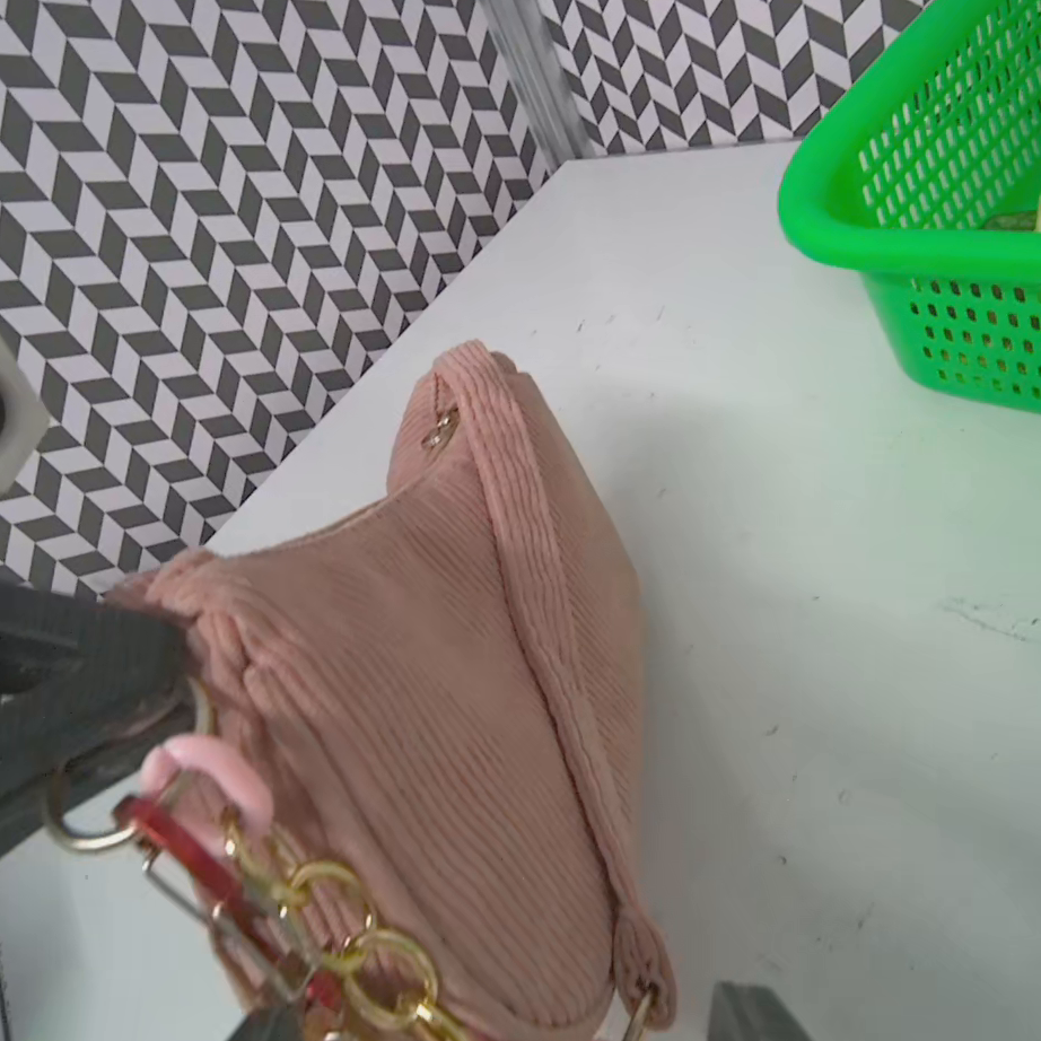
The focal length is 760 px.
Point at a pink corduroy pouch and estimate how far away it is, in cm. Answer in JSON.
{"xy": [474, 814], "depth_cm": 17.0}
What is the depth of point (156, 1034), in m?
0.343
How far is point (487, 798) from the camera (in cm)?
17.6
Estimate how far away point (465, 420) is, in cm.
26.1
